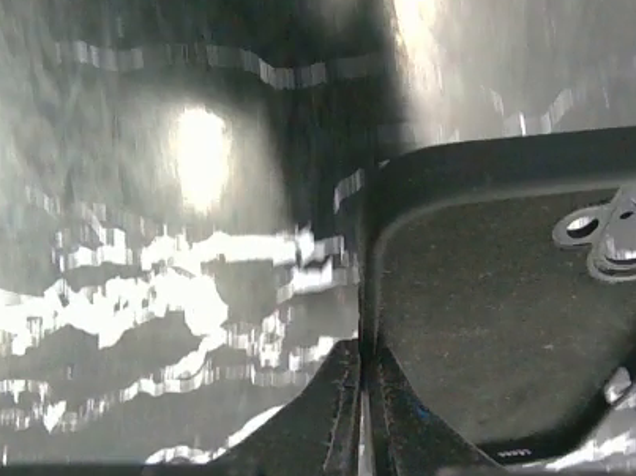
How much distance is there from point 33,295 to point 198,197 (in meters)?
0.059

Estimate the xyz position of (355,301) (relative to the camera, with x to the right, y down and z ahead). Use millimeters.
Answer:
(15, 24, 234)

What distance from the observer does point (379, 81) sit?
0.184 meters

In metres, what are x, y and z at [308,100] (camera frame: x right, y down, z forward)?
(-0.002, -0.039, 0.181)

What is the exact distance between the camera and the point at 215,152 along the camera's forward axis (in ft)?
0.600

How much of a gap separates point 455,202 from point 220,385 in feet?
0.528

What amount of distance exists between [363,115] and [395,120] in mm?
11

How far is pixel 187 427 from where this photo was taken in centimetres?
25.0

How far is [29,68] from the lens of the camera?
156 millimetres

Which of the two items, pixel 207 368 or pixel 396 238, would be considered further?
pixel 207 368

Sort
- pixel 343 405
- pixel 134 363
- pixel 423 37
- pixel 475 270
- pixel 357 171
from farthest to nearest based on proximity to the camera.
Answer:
pixel 134 363 → pixel 357 171 → pixel 423 37 → pixel 475 270 → pixel 343 405

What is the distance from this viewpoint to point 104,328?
0.208 meters

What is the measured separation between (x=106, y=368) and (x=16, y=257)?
0.054 m

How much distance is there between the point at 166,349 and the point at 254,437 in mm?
141

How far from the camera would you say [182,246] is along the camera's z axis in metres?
0.198

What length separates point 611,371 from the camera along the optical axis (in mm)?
170

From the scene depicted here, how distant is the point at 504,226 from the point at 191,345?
139mm

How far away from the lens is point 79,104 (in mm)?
165

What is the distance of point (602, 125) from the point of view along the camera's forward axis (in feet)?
0.714

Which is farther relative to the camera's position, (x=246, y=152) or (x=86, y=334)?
(x=86, y=334)

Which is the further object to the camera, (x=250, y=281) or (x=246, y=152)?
(x=250, y=281)

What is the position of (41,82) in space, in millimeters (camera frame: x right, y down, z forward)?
(-67, -38, 159)

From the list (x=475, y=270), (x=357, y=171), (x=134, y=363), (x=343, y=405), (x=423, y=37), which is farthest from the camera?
(x=134, y=363)
